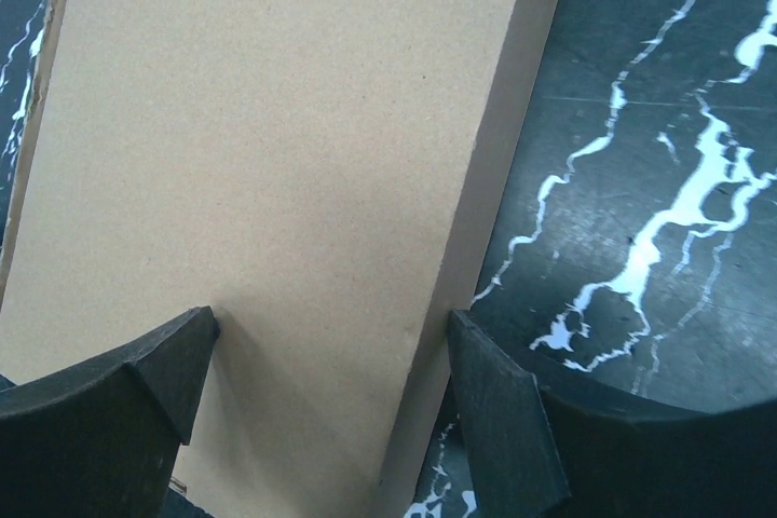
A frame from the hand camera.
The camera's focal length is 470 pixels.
- With 3.8 inches more along my pointing direction, would I still be short of the cardboard seen at (276, 137)? Reply YES or NO.
- NO.
- does the gripper need to shift left to line up with the cardboard seen at (276, 137)
Reply YES or NO.
- YES.
